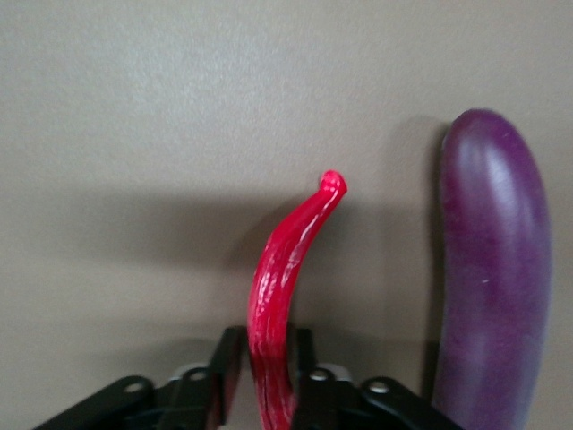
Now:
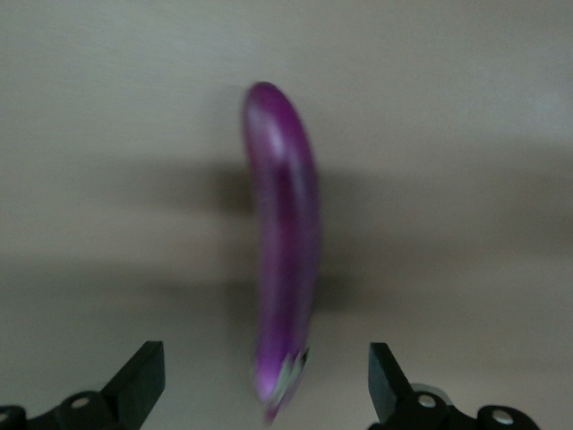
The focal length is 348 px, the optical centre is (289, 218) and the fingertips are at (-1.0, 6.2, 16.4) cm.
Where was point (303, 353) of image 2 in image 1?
out of view
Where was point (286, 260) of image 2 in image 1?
[496, 379]
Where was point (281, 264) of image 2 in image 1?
[491, 383]
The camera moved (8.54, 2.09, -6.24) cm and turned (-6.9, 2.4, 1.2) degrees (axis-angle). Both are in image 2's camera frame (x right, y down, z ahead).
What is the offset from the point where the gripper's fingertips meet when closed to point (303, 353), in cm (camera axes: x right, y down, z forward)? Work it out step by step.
In image 1: out of view, so can't triangulate
Estimated depth: about 25.0 cm
Right of the camera = (x - centre x) * depth / focal length = (303 - 289) * 25.0 / 348 = 1.0 cm
Down from the camera = (y - centre y) * depth / focal length = (353 - 218) * 25.0 / 348 = 9.7 cm
From the fingertips = (right, down, depth) - fingertips = (1.0, 9.7, 25.0) - (-1.0, 6.2, 16.4) = (2.0, 3.5, 8.6) cm
Would closing now pinch that exact spot? no
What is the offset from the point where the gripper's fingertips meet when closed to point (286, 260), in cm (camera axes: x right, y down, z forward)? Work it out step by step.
In image 1: (496, 379)
Lens distortion: small
Corrected for the turn = (496, 379) rotated by (6.9, -2.4, -1.2) degrees = (471, 324)
Parallax in x = 471 - 286 = 185 px
Pixels from centre = 471 - 289 = 182 px
Depth = (focal length * move right - pixels from centre * move ahead) / parallax = (348 * 8.54 - 182 * (-6.24)) / 185 = (2971.92 - (-1135.68)) / 185 = 4107.6 / 185 = 22.2 cm
Right of the camera = (x - centre x) * depth / focal length = (286 - 289) * 22.2 / 348 = -0.2 cm
Down from the camera = (y - centre y) * depth / focal length = (260 - 218) * 22.2 / 348 = 2.7 cm
From the fingertips = (right, down, depth) - fingertips = (-0.2, 2.7, 22.2) - (-1.0, 6.2, 16.4) = (0.8, -3.5, 5.8) cm
Would closing now pinch that exact spot? no
